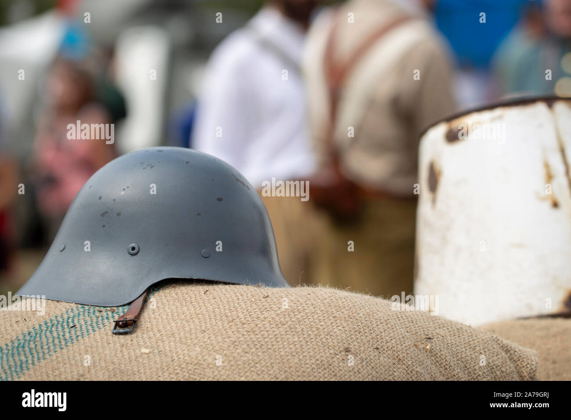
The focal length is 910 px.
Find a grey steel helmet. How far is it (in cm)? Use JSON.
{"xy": [159, 231], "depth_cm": 97.9}
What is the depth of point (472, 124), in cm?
114.2
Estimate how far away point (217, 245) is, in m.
0.996
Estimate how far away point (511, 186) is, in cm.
111.6
